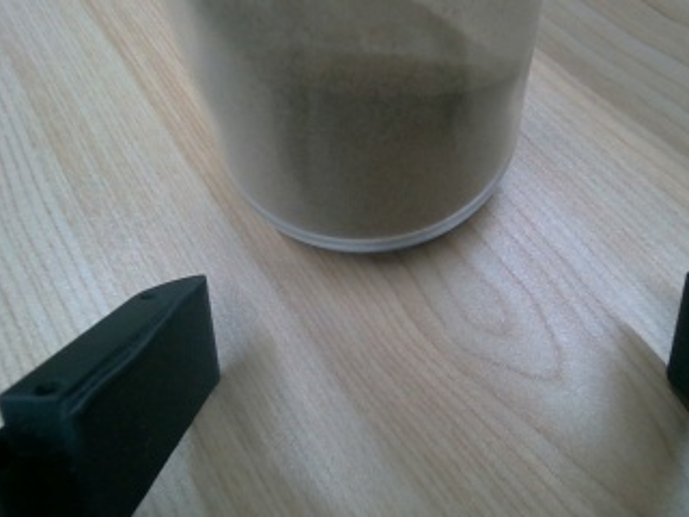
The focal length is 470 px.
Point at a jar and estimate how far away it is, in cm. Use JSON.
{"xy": [362, 119], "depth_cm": 9.6}
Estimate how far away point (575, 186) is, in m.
0.153
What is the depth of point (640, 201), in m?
0.150
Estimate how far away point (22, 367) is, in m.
0.129
